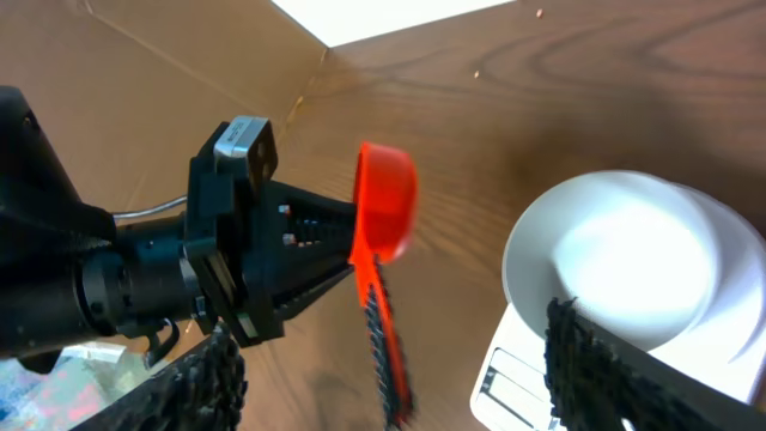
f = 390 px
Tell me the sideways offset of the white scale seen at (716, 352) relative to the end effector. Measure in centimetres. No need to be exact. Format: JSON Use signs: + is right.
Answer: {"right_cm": 19}
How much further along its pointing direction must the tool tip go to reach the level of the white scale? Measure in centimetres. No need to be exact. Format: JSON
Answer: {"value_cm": 9}
